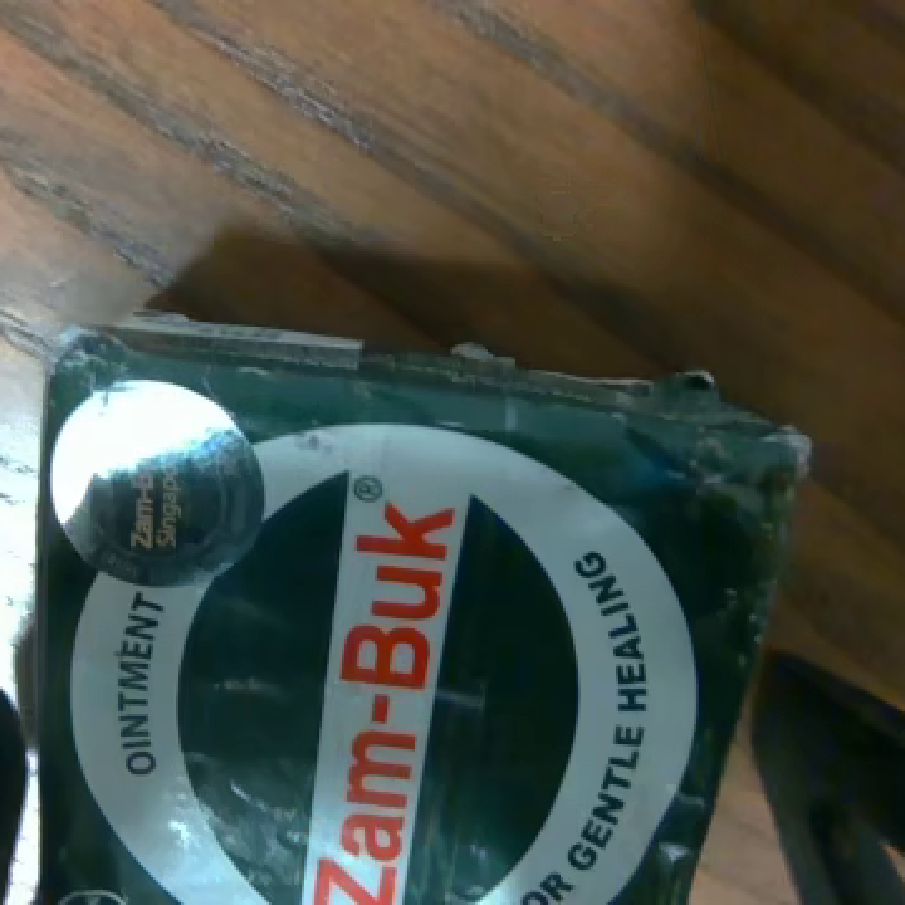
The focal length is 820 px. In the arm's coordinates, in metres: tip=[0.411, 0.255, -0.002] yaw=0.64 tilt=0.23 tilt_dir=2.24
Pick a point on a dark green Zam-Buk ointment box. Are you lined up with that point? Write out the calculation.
Dark green Zam-Buk ointment box: at (400, 627)
Where the gripper would land: (365, 748)
Offset right in the picture ≈ 0.003 m
Offset up in the picture ≈ 0.024 m
Picture right, in the arm's axes = (cos(yaw), sin(yaw)) = (cos(0.64), sin(0.64)) = (0.802, 0.597)
Picture up, in the arm's axes = (-sin(yaw), cos(yaw)) = (-0.597, 0.802)
Move = offset right * picture right + offset up * picture up = 0.003 * (0.802, 0.597) + 0.024 * (-0.597, 0.802) = (-0.012, 0.021) m
Goal = tip + move = (0.411, 0.255) + (-0.012, 0.021) = (0.399, 0.276) m
Length of the move = sqrt((-0.012)^2 + 0.021^2) = 0.024 m
Lined up (within 0.02 m)? 0.024 >= 0.02, so no
